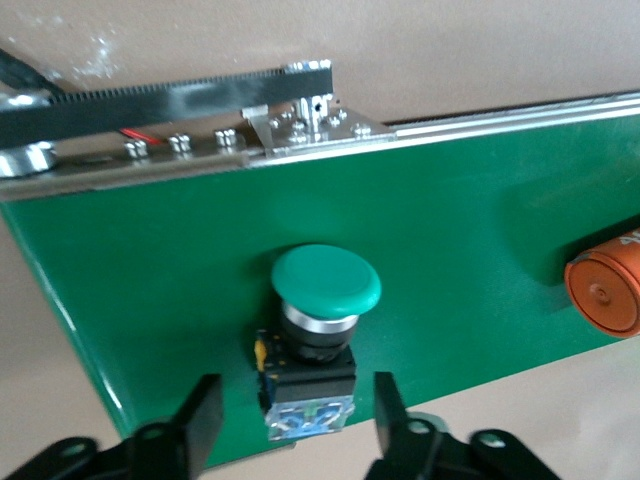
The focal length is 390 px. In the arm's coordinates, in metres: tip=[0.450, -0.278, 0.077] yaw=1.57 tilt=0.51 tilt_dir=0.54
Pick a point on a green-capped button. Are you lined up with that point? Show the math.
Green-capped button: pixel (325, 280)
Spot straight below the gripper: (298, 390)
Error right in the picture ~ 0.012 m
Error up in the picture ~ 0.056 m
Picture right, in the arm's axes = (cos(yaw), sin(yaw)) = (cos(1.57), sin(1.57)) = (0.001, 1.000)
Picture up, in the arm's axes = (-sin(yaw), cos(yaw)) = (-1.000, 0.001)
Move = error right * picture right + error up * picture up = 0.012 * (0.001, 1.000) + 0.056 * (-1.000, 0.001) = (-0.056, 0.012) m
New position = tip + move = (0.450, -0.278) + (-0.056, 0.012) = (0.394, -0.266) m
Distance to move = sqrt((-0.056)**2 + 0.012**2) = 0.057 m
Lined up (within 0.02 m)? 0.057 >= 0.02, so no
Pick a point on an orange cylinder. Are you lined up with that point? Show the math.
Orange cylinder: pixel (603, 275)
Spot straight below the gripper: (298, 390)
Error right in the picture ~ 0.146 m
Error up in the picture ~ 0.032 m
Picture right, in the arm's axes = (cos(yaw), sin(yaw)) = (cos(1.57), sin(1.57)) = (0.001, 1.000)
Picture up, in the arm's axes = (-sin(yaw), cos(yaw)) = (-1.000, 0.001)
Move = error right * picture right + error up * picture up = 0.146 * (0.001, 1.000) + 0.032 * (-1.000, 0.001) = (-0.032, 0.146) m
New position = tip + move = (0.450, -0.278) + (-0.032, 0.146) = (0.418, -0.132) m
Distance to move = sqrt((-0.032)**2 + 0.146**2) = 0.149 m
Lined up (within 0.02 m)? 0.149 >= 0.02, so no
